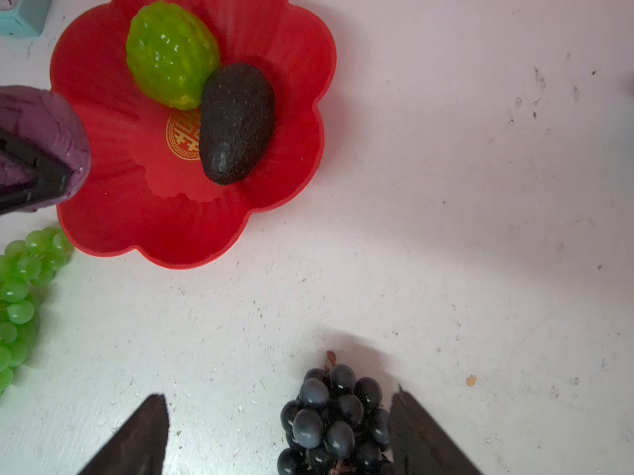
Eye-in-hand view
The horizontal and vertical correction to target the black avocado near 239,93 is 3.5cm to the left and 5.4cm up.
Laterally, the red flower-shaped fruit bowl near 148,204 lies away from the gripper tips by 12.1cm to the left.
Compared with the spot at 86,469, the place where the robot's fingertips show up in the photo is higher.
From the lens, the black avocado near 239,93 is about 25.1cm away.
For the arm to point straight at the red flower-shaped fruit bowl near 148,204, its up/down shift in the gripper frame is 3.3cm down.
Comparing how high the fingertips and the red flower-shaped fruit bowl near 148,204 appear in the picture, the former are lower.
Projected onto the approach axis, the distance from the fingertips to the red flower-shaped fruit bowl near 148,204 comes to 20.7cm.
